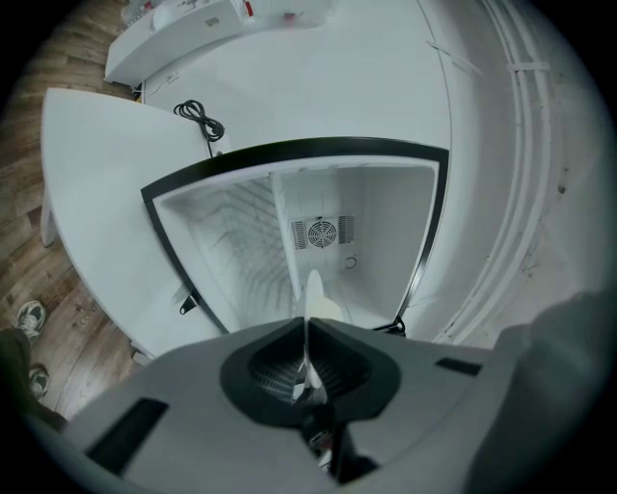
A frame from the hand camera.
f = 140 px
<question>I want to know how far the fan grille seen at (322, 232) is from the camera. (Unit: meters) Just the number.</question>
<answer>0.402</answer>
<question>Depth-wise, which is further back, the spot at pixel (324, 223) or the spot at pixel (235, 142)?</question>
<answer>spot at pixel (235, 142)</answer>
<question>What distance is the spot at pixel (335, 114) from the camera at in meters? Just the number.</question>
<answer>0.547</answer>
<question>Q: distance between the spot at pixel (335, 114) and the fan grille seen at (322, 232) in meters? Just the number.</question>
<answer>0.610</answer>
